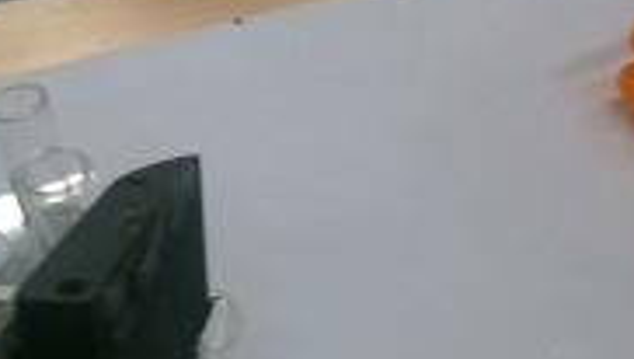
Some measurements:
Prompt: How far away does pixel (350, 169) sit from the point where this was shot? [millimeters] Answer in a sentence.
Response: Pixel (350, 169) appears at a camera distance of 344 millimeters.

Prompt: How far is pixel (64, 263) from where the picture was taken? [millimeters] Answer in a sentence.
Response: Pixel (64, 263) has a depth from the camera of 77 millimeters.

Prompt: Who's farther from the camera here, pixel (510, 57) or pixel (67, 130)? Answer in a sentence.
Response: Of pixel (510, 57) and pixel (67, 130), the one farther from the camera is pixel (510, 57).

Prompt: Camera-wise, pixel (374, 151) or pixel (520, 318), which is closer? Answer in a sentence.
Response: Measured from the camera, the closer of pixel (374, 151) and pixel (520, 318) is pixel (520, 318).

